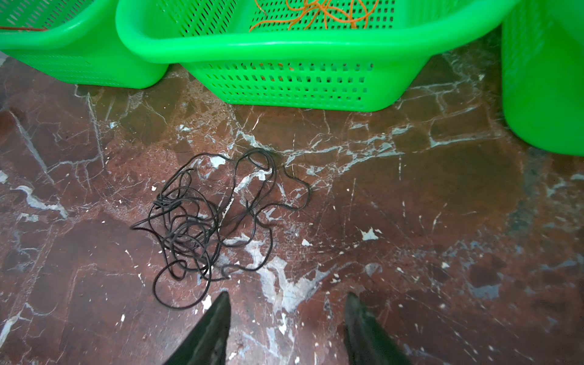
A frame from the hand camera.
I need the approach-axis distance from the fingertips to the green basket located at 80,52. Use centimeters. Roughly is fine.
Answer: 18 cm.
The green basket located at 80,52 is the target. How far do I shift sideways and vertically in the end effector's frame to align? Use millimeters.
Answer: 198 mm to the left, 105 mm up.
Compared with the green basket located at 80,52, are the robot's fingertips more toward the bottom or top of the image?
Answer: Bottom.
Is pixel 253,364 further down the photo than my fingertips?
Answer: Yes.
